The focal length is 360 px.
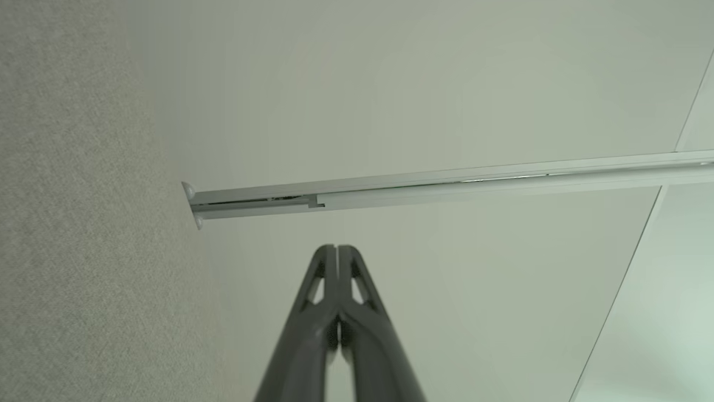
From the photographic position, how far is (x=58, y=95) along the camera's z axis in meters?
0.206

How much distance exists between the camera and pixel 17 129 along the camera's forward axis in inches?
6.72

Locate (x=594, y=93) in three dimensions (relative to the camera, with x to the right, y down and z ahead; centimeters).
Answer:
(45.0, -20.3, 70.3)

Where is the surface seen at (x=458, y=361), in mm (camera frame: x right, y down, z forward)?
(291, 457, 995)

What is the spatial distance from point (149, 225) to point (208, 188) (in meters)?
0.445

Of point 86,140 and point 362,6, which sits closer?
point 86,140

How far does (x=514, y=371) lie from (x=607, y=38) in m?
0.872

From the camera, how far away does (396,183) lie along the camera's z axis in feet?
2.502

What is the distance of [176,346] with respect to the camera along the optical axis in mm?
297

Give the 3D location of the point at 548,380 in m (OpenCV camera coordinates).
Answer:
(0.581, 0.544, 1.052)

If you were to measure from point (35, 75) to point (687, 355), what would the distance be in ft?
4.930

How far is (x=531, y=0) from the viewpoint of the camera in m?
0.624

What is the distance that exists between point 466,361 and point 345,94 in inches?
31.44

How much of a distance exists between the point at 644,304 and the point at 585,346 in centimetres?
19.7

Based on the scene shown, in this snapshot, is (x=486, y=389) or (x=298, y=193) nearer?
(x=298, y=193)

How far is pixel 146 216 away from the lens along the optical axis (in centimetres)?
28.9

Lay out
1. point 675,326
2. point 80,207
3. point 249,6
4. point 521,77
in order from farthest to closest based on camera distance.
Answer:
1. point 675,326
2. point 521,77
3. point 249,6
4. point 80,207

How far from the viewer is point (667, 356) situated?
3.299 ft

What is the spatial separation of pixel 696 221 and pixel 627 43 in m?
0.439

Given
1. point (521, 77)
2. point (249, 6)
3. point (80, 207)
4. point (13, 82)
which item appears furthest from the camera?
point (521, 77)

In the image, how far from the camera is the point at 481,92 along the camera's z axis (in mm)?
694

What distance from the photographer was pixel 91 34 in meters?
0.254

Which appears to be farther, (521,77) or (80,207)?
(521,77)
